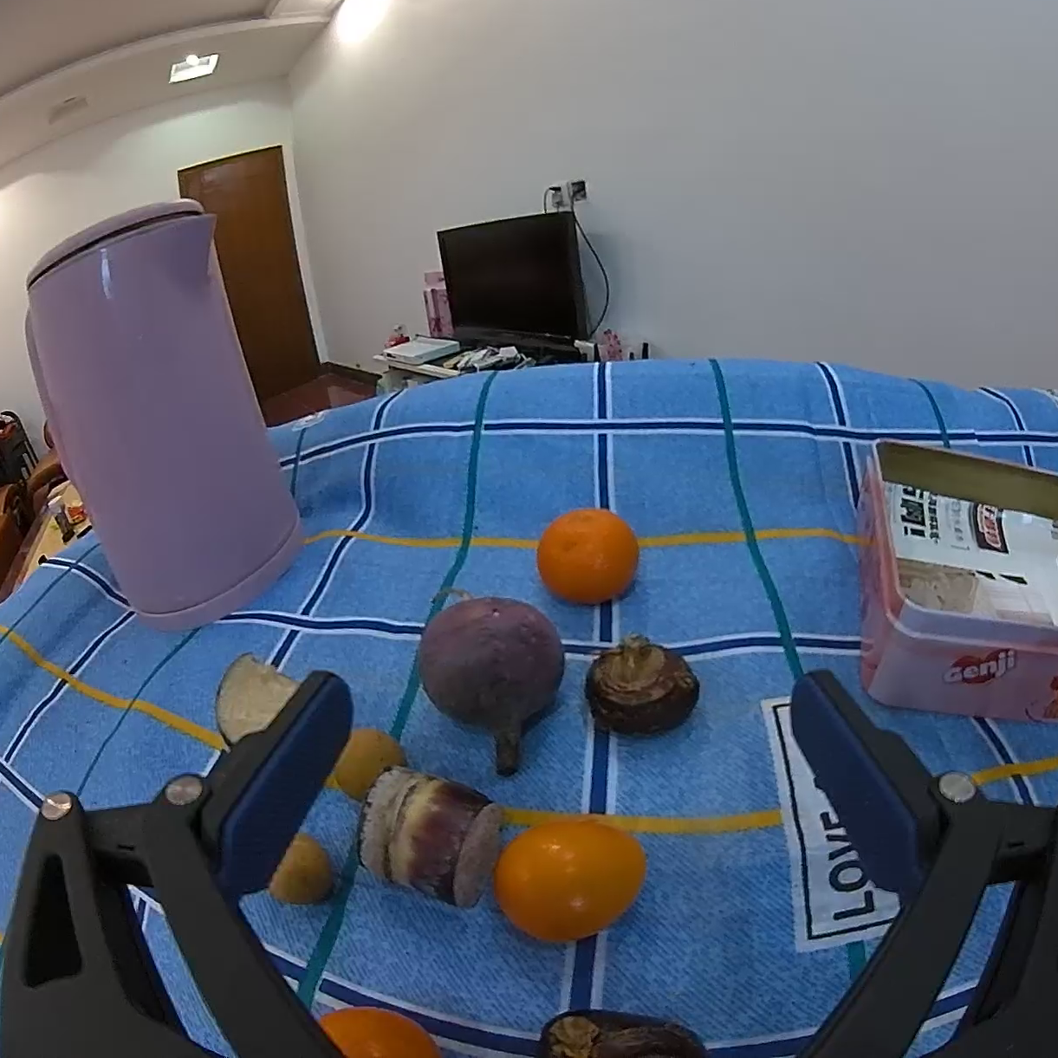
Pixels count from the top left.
Input: Which side should I shove the tall lilac jug from, right or left, so it slides out of the frame across the closer side edge?
Output: right
Input: If this were one lens of a stereo pair, which would show the smaller disparity between left and right images: the dark television or the purple fruit at x=490, y=660?
Output: the dark television
Input: If you crop this photo a little at a time from the bottom edge, which of the dark television or the purple fruit at x=490, y=660 gets cut off first?
Output: the purple fruit
Input: Suppose the image is a map with north at the top. Is the purple fruit at x=490, y=660 north of the dark television?
Output: no
Input: Someone told to hand over the left one of the purple fruit at x=490, y=660 and the tall lilac jug, as seen in this photo, gives the purple fruit at x=490, y=660. Was that wrong?
Output: yes
Input: Suppose scene points in front of the lens get negative z values. Which object's z is the maximum of the two, the purple fruit at x=490, y=660 or the dark television?
Output: the purple fruit
